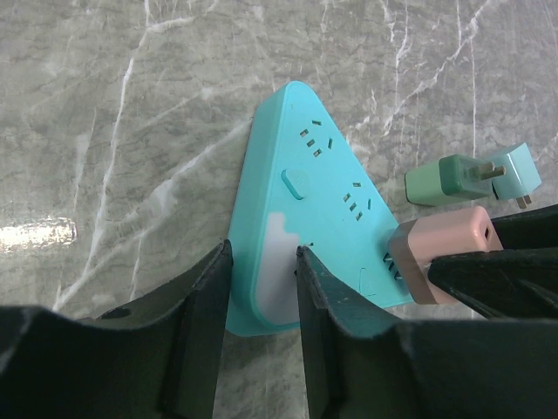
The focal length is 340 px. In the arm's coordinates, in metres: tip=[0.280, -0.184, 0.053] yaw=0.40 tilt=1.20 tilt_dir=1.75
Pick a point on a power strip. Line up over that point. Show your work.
Power strip: pixel (307, 194)
Spot straight below the gripper: (264, 252)
Gap right in the image ≈ 0.021 m
Gap up in the image ≈ 0.030 m
Image right, in the arm's axes = (cos(yaw), sin(yaw)) = (cos(0.40), sin(0.40)) = (0.921, 0.389)
Image up, in the arm's axes = (-sin(yaw), cos(yaw)) = (-0.389, 0.921)
Move = gap right * image right + gap up * image up = 0.021 * (0.921, 0.389) + 0.030 * (-0.389, 0.921) = (0.008, 0.036) m
Goal = tip + move = (0.280, -0.184) + (0.008, 0.036) = (0.288, -0.148) m
Distance to move = sqrt(0.008^2 + 0.036^2) = 0.037 m
Lined up to begin with (within 0.02 m)? 0.037 >= 0.02, so no
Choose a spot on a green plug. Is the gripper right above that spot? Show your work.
Green plug: pixel (458, 178)
Spot straight below the gripper: (264, 252)
Gap right in the image ≈ 0.140 m
Gap up in the image ≈ 0.060 m
Image right, in the arm's axes = (cos(yaw), sin(yaw)) = (cos(0.40), sin(0.40)) = (0.921, 0.389)
Image up, in the arm's axes = (-sin(yaw), cos(yaw)) = (-0.389, 0.921)
Move = gap right * image right + gap up * image up = 0.140 * (0.921, 0.389) + 0.060 * (-0.389, 0.921) = (0.106, 0.110) m
Goal = tip + move = (0.280, -0.184) + (0.106, 0.110) = (0.386, -0.074) m
Distance to move = sqrt(0.106^2 + 0.110^2) = 0.153 m
Lined up (within 0.02 m)? 0.153 >= 0.02, so no
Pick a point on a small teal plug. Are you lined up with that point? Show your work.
Small teal plug: pixel (520, 181)
Spot straight below the gripper: (264, 252)
Gap right in the image ≈ 0.259 m
Gap up in the image ≈ 0.086 m
Image right, in the arm's axes = (cos(yaw), sin(yaw)) = (cos(0.40), sin(0.40)) = (0.921, 0.389)
Image up, in the arm's axes = (-sin(yaw), cos(yaw)) = (-0.389, 0.921)
Move = gap right * image right + gap up * image up = 0.259 * (0.921, 0.389) + 0.086 * (-0.389, 0.921) = (0.205, 0.180) m
Goal = tip + move = (0.280, -0.184) + (0.205, 0.180) = (0.485, -0.004) m
Distance to move = sqrt(0.205^2 + 0.180^2) = 0.273 m
Lined up (within 0.02 m)? 0.273 >= 0.02, so no
